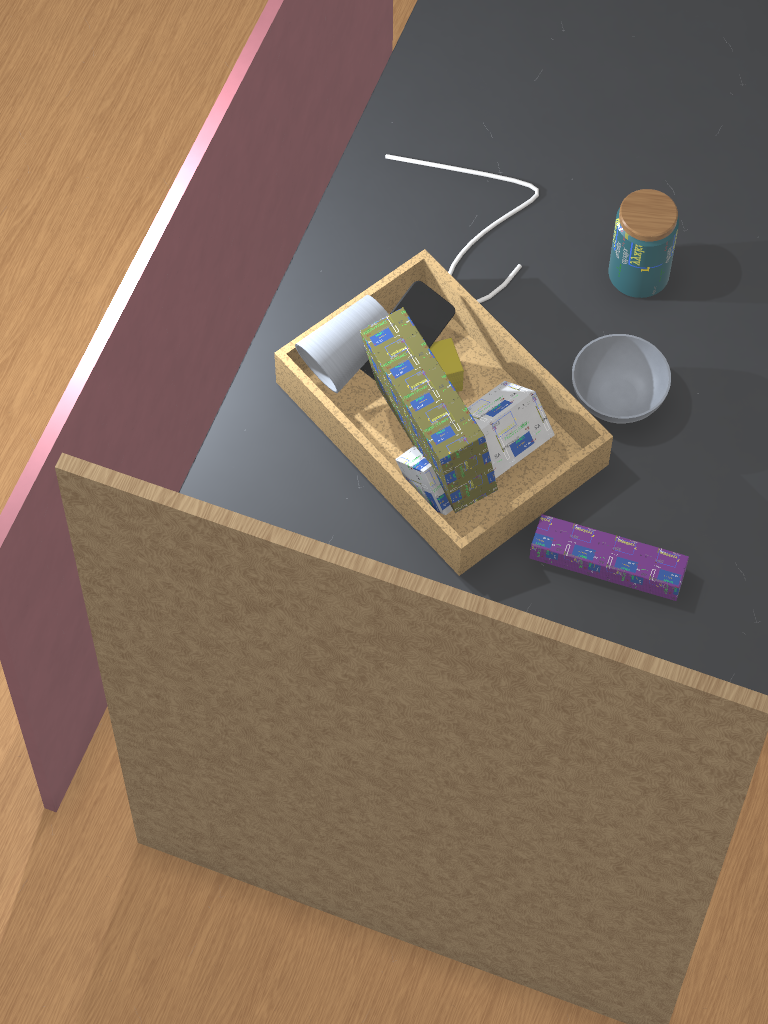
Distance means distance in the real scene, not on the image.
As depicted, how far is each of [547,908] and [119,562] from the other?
0.84 metres

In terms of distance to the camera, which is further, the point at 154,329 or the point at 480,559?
the point at 154,329

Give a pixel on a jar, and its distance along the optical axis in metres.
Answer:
[643,243], 3.394 metres

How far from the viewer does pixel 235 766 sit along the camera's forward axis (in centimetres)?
342.6

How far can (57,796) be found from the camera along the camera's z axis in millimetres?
3851

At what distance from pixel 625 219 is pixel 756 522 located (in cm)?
43.8

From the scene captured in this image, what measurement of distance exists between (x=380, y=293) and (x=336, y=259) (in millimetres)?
131

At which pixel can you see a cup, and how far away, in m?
[340,344], 3.316 m

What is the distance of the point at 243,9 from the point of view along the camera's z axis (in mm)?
4620

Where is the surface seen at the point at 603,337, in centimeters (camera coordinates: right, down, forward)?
(29.4, -23.3, 341.6)

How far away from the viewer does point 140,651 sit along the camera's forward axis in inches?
126.30

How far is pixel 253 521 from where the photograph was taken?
2.81 m

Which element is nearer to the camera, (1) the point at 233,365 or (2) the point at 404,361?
(2) the point at 404,361

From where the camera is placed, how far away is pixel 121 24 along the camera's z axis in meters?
4.60

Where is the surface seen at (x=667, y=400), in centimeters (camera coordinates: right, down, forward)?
(38.1, -15.0, 343.1)

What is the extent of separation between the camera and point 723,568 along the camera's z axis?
10.860ft

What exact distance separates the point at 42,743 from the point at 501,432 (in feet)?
2.82

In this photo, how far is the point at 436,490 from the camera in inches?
128.93

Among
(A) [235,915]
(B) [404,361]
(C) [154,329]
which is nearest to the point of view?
(B) [404,361]
